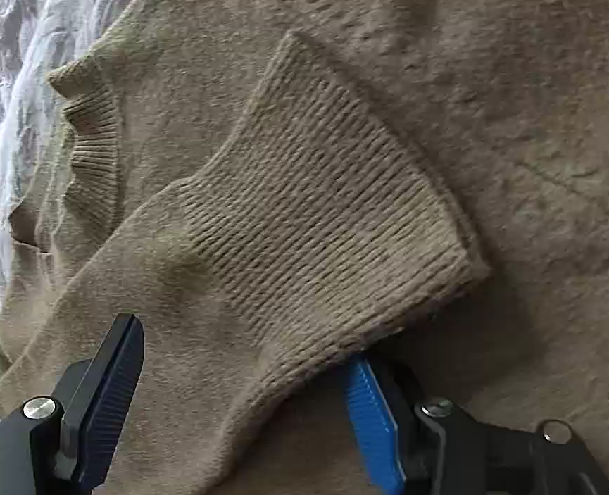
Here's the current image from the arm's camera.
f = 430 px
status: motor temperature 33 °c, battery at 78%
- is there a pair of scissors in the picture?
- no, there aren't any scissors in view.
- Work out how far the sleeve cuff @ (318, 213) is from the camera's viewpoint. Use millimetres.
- 105 mm
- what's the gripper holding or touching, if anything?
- seems to be just touching the sleeve's edge, not gripping it
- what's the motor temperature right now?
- 33 °c
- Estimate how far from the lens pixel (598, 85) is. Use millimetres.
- 72 mm
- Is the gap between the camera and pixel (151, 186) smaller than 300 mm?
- Yes
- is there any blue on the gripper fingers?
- yes, the gripper fingers have blue pads.
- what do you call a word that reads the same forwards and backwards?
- a palindrome
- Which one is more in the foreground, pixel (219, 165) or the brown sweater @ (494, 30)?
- The brown sweater @ (494, 30)
